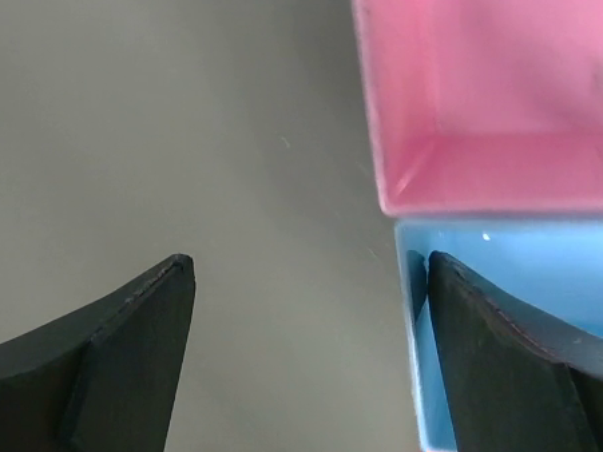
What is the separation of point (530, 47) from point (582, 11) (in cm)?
1.8

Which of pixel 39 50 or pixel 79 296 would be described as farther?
pixel 79 296

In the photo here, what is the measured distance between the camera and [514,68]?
16.9 centimetres

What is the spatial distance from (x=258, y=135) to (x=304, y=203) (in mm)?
34

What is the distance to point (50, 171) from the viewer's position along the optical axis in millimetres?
276

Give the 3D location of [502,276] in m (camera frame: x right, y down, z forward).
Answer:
(0.075, 0.019, 0.195)

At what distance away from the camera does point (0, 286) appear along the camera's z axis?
13.09 inches

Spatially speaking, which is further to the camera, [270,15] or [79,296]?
[79,296]

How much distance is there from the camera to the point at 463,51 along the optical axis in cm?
17.3

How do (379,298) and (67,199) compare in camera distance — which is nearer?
(379,298)

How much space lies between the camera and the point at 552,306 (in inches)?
7.57

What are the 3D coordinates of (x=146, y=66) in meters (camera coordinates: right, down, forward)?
(-0.069, -0.071, 0.227)

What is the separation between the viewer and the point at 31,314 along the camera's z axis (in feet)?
1.08

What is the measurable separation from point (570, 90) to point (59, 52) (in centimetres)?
22.1

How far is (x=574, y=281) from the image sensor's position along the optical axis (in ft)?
0.61

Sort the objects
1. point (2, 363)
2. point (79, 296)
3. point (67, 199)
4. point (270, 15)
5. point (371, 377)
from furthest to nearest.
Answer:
point (79, 296) > point (67, 199) > point (371, 377) > point (270, 15) > point (2, 363)

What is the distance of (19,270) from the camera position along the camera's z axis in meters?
0.32

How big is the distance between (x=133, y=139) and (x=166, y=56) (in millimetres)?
45

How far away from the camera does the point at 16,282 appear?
0.32 m

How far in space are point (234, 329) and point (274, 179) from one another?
8.5 centimetres

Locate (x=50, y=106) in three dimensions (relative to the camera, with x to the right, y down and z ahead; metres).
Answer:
(-0.127, -0.060, 0.259)

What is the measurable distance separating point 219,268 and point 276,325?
3.8 centimetres

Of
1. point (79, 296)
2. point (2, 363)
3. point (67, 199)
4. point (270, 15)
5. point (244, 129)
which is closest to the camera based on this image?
point (2, 363)
